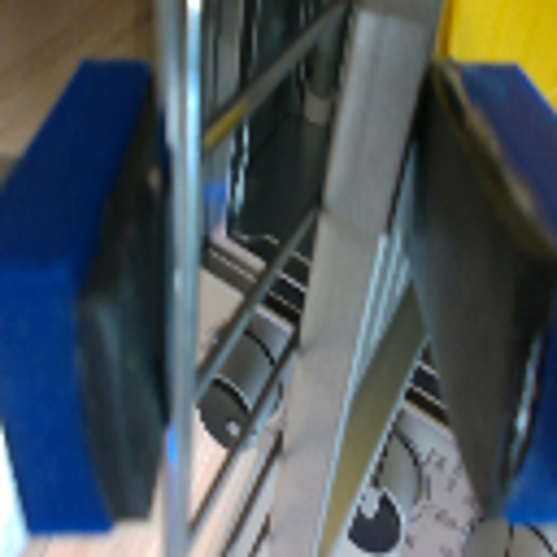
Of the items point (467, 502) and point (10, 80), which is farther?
point (467, 502)

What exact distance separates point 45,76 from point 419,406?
171 mm

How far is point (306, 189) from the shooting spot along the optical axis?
263mm

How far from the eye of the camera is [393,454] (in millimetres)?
236

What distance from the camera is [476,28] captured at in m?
0.191

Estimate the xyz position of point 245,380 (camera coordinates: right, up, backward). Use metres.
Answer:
(-0.015, -0.036, -0.246)

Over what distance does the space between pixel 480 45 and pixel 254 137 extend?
10.8 centimetres

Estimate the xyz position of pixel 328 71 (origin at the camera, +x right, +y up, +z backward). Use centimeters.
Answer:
(2.6, 8.1, -28.3)

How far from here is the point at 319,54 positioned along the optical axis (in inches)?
11.08

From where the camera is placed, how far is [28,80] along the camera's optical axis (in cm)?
15.6

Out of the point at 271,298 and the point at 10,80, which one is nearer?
the point at 10,80

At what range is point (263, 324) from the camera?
10.06 inches

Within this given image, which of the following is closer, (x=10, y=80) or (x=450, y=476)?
(x=10, y=80)

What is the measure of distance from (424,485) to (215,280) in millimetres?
117

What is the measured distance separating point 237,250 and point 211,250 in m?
0.013

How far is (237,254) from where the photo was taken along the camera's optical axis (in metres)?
0.246

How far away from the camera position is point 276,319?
25.2 centimetres

